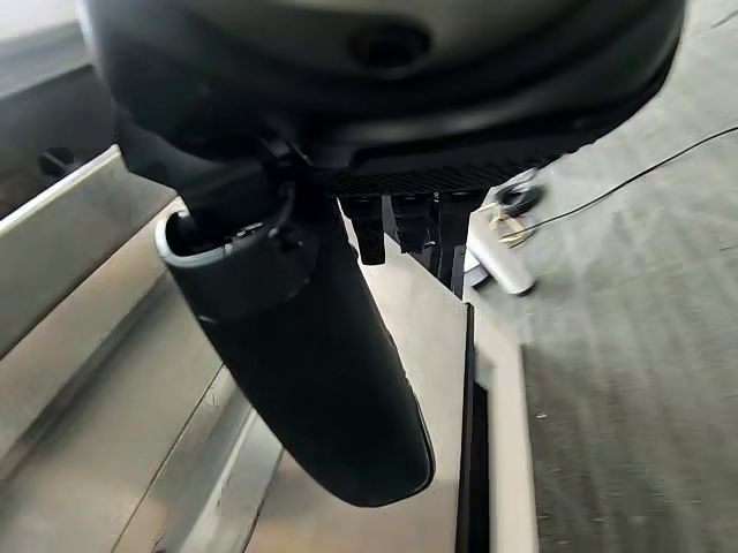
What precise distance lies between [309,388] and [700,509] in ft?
1.835

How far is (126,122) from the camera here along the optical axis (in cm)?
5.3

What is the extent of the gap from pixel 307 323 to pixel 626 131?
1.162m

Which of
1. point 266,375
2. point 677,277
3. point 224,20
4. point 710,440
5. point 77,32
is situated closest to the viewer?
point 224,20

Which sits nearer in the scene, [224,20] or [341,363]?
[224,20]

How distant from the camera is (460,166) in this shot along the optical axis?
0.061 metres

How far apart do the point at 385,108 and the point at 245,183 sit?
0.97 inches

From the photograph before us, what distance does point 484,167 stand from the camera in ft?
0.204

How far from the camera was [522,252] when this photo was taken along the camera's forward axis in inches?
35.64

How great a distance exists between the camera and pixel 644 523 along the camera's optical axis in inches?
16.32

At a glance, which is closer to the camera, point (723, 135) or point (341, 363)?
point (341, 363)

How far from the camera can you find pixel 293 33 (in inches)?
1.59

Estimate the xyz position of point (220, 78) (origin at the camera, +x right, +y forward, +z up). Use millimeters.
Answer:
(-19, 44, 26)

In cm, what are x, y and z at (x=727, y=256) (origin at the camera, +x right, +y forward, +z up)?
(56.6, 53.7, 4.7)

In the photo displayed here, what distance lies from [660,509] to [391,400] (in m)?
0.543

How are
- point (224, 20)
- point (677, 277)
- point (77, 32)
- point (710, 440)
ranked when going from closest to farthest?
point (224, 20)
point (77, 32)
point (710, 440)
point (677, 277)

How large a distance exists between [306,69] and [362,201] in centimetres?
7.4

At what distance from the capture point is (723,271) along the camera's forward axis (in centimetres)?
52.6

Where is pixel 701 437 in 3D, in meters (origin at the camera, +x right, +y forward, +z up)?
(0.421, 0.428, -0.190)

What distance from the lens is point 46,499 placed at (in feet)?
0.545

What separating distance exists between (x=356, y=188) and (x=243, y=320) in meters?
0.033

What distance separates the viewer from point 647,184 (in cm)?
75.7
